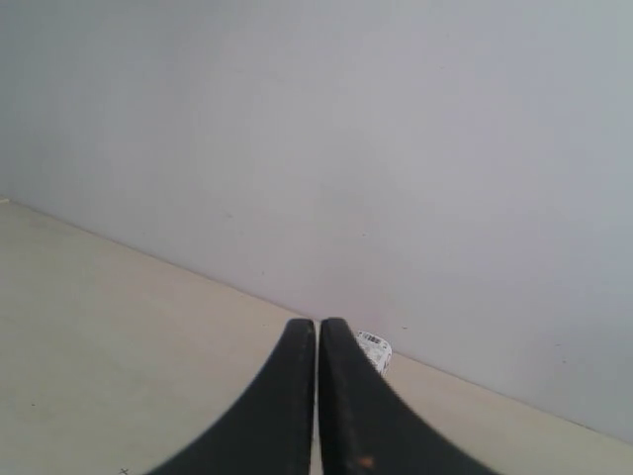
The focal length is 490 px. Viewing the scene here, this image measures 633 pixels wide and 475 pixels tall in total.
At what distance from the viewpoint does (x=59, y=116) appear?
0.902m

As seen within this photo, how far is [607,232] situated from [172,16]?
2.225 feet

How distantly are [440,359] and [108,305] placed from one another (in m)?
0.494

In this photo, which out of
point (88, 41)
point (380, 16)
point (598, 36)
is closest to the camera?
point (598, 36)

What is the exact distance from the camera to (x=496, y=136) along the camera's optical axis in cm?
61.5

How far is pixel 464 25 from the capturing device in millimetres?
597

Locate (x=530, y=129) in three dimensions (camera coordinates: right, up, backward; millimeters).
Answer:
(263, 108, -598)

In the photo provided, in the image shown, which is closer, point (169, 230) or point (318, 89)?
point (318, 89)

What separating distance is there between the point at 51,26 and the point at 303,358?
958 mm

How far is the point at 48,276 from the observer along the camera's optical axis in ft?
2.503

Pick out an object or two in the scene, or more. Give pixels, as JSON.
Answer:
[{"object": "bottle", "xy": [375, 350]}]

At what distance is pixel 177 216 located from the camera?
33.54 inches

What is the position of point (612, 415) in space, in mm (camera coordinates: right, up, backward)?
(390, -258, -644)

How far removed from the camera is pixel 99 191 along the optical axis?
2.985 ft

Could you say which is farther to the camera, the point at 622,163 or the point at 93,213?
the point at 93,213

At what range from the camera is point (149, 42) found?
0.784m

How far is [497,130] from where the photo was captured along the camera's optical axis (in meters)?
0.613

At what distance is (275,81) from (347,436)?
0.688 m
